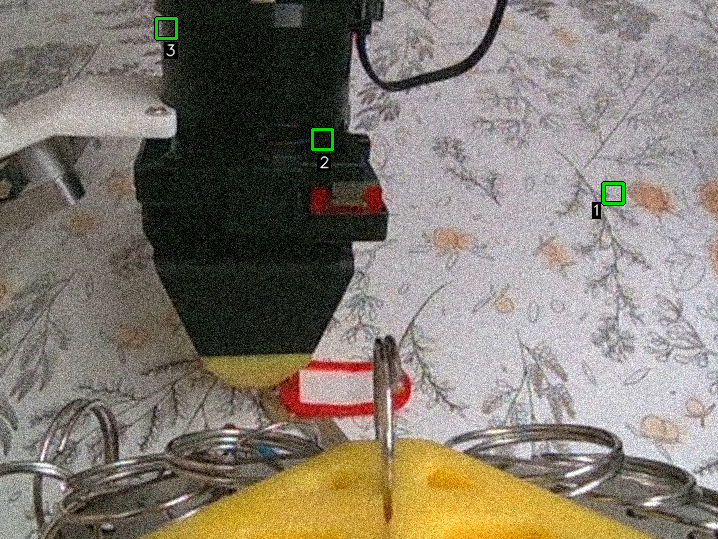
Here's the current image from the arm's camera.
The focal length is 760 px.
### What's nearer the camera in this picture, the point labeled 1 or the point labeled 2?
The point labeled 2

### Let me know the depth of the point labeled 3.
Roughly 0.20 meters

